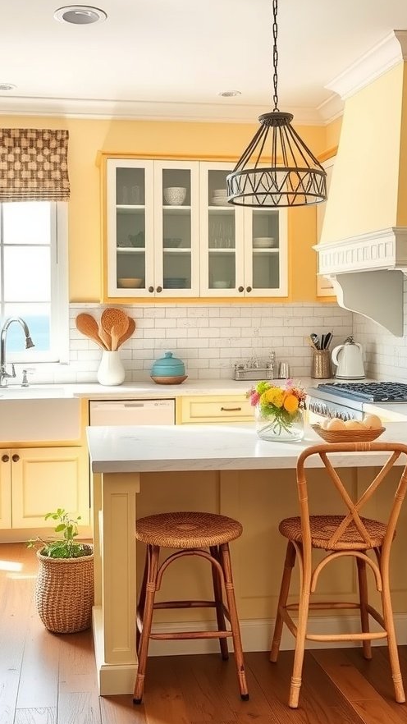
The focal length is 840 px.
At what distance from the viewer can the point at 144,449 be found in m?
3.14

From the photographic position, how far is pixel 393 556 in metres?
3.51

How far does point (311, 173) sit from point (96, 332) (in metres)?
2.96

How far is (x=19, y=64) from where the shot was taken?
469 cm

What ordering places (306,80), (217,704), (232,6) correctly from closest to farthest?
(217,704)
(232,6)
(306,80)

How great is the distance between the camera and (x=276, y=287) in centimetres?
570

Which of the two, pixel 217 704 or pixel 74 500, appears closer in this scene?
pixel 217 704

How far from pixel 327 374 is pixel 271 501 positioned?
100 inches

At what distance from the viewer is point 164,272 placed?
553 centimetres

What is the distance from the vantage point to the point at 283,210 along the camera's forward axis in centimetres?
573

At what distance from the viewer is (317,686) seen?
3.10 m

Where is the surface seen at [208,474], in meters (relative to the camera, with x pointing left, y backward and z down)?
(-0.02, -3.44, 0.46)

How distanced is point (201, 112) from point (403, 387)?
229 centimetres

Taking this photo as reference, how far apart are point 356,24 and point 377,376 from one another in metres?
2.39

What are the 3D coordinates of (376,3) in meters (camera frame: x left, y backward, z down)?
(-0.78, -3.81, -1.62)

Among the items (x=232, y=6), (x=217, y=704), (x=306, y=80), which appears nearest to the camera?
(x=217, y=704)

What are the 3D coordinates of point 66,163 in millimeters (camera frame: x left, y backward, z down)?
(914, -5582, -1318)

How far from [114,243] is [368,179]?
1.74 m

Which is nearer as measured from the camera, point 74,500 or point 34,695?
point 34,695

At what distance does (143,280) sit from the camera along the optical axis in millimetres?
5495

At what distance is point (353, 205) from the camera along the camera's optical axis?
470 centimetres

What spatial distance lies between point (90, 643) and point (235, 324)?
9.41 ft
